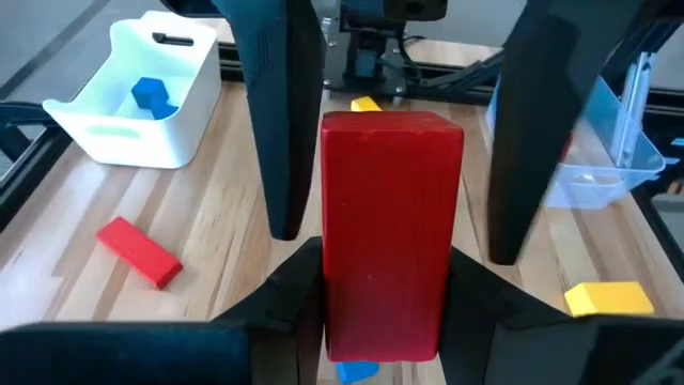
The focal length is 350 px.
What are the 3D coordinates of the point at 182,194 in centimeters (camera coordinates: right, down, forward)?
(-18.7, -0.2, 39.7)

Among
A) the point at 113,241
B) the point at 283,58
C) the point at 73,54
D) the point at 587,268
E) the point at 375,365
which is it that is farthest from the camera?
the point at 73,54

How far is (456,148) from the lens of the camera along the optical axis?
0.237 feet

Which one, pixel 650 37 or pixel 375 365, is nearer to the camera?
pixel 375 365

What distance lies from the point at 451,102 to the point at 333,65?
18.9 centimetres

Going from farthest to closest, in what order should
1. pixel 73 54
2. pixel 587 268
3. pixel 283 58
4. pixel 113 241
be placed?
pixel 73 54, pixel 587 268, pixel 113 241, pixel 283 58

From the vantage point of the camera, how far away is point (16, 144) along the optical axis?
0.43 meters

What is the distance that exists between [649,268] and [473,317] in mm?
445

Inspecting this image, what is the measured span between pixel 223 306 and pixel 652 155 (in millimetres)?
480

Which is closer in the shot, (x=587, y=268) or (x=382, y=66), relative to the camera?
(x=587, y=268)

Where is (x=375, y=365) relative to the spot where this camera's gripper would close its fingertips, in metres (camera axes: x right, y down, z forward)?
(0.015, 0.119, 0.171)

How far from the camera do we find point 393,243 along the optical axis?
78 mm

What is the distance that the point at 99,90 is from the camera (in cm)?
43.1

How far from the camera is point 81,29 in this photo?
6.862 feet

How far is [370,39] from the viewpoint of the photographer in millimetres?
476

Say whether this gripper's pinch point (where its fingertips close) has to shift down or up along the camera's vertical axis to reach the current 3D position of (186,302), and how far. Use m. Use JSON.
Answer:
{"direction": "down", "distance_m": 0.081}

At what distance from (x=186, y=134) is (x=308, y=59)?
0.37 metres

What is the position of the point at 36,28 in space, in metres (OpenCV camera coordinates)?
(-1.848, -1.005, 2.063)

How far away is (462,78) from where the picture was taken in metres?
0.51

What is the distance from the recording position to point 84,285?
0.33 metres

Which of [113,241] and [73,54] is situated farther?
[73,54]

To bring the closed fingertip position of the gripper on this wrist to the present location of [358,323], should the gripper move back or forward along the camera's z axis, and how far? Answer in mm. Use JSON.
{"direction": "back", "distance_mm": 24}

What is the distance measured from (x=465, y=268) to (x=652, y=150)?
43.6cm

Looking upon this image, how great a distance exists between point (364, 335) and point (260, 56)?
6.9 cm

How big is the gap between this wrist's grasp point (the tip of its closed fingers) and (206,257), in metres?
0.29

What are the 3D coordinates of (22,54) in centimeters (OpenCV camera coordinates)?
(-178.7, -78.7, 190.9)

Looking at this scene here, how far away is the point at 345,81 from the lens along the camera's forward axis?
51.1cm
